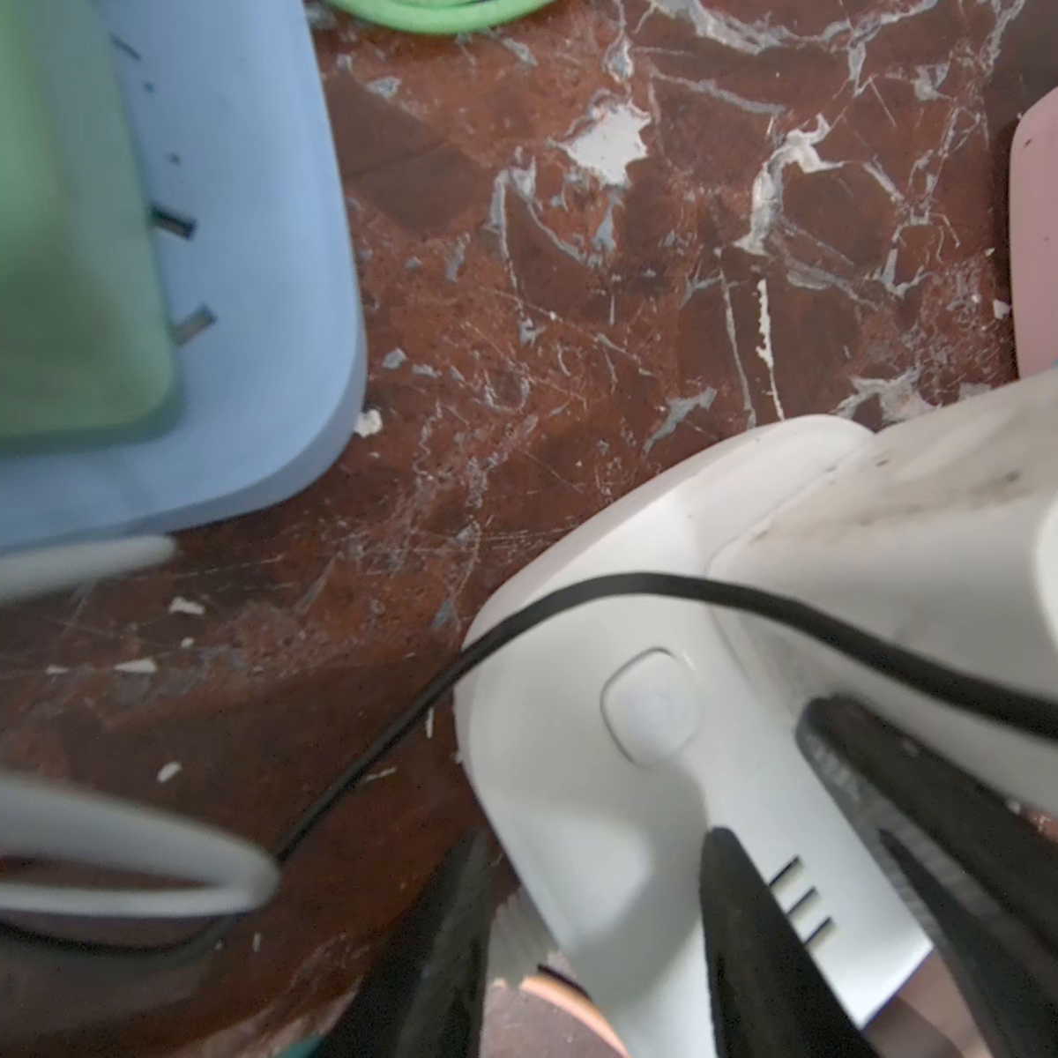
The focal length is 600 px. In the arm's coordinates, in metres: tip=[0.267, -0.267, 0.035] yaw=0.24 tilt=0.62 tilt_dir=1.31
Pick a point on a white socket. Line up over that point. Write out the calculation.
White socket: pixel (633, 733)
Where the gripper would land: (591, 869)
Offset right in the image ≈ 0.006 m
Offset up in the image ≈ 0.020 m
Image right, in the arm's axes = (cos(yaw), sin(yaw)) = (cos(0.24), sin(0.24)) = (0.971, 0.238)
Image up, in the arm's axes = (-sin(yaw), cos(yaw)) = (-0.238, 0.971)
Move = offset right * image right + offset up * image up = 0.006 * (0.971, 0.238) + 0.020 * (-0.238, 0.971) = (0.001, 0.021) m
Goal = tip + move = (0.267, -0.267) + (0.001, 0.021) = (0.268, -0.246) m
Distance to move = sqrt(0.001^2 + 0.021^2) = 0.021 m
Lined up to begin with (within 0.02 m)? 0.021 >= 0.02, so no
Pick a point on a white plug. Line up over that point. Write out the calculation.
White plug: pixel (1037, 567)
Where the gripper would land: (591, 869)
Offset right in the image ≈ 0.016 m
Offset up in the image ≈ 0.044 m
Image right, in the arm's axes = (cos(yaw), sin(yaw)) = (cos(0.24), sin(0.24)) = (0.971, 0.238)
Image up, in the arm's axes = (-sin(yaw), cos(yaw)) = (-0.238, 0.971)
Move = offset right * image right + offset up * image up = 0.016 * (0.971, 0.238) + 0.044 * (-0.238, 0.971) = (0.005, 0.047) m
Goal = tip + move = (0.267, -0.267) + (0.005, 0.047) = (0.272, -0.220) m
Distance to move = sqrt(0.005^2 + 0.047^2) = 0.047 m
Lined up to begin with (within 0.02 m)? 0.047 >= 0.02, so no
